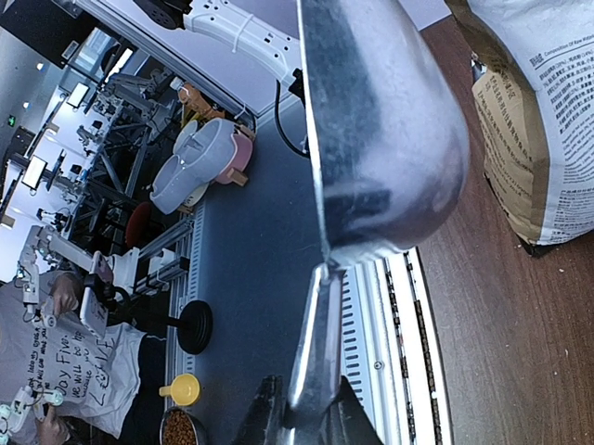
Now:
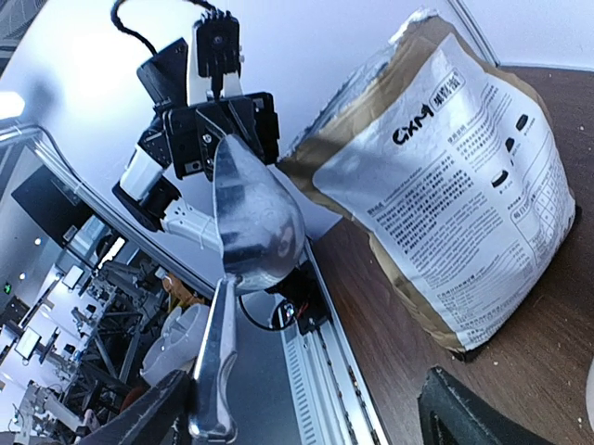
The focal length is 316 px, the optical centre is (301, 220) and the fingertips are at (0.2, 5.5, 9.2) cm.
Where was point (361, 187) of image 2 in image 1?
[524, 26]
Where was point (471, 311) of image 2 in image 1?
[576, 215]
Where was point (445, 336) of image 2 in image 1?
[531, 226]
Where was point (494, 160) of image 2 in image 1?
out of view
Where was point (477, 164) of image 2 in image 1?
out of view
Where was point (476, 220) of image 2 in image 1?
out of view
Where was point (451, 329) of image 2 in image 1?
[542, 223]
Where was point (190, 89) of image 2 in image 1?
out of view
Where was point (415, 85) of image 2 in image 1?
out of view
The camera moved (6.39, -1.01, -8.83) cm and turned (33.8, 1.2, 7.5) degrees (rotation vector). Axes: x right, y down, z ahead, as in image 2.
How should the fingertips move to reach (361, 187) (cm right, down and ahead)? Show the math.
Match in image 1: (524, 26)
Lens distortion: too large to triangulate
Depth ≈ 25.9 cm
Right of the camera = (x - centre x) * depth / focal length = (361 - 301) * 25.9 / 316 = 4.9 cm
Down from the camera = (y - centre y) * depth / focal length = (187 - 220) * 25.9 / 316 = -2.7 cm
From the fingertips = (right, down, depth) - fingertips = (4.9, -2.7, 25.9) - (0.2, 5.5, 9.2) = (4.7, -8.2, 16.7) cm
If I closed now, would that point be between the fingertips? no
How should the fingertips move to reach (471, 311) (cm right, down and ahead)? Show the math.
Match in image 1: (576, 215)
Lens distortion: too large to triangulate
Depth ≈ 25.9 cm
Right of the camera ≈ 16.1 cm
Down from the camera ≈ 8.6 cm
From the fingertips = (right, down, depth) - fingertips = (16.1, 8.6, 25.9) - (0.2, 5.5, 9.2) = (15.9, 3.1, 16.7) cm
If I closed now, would that point be between the fingertips? no
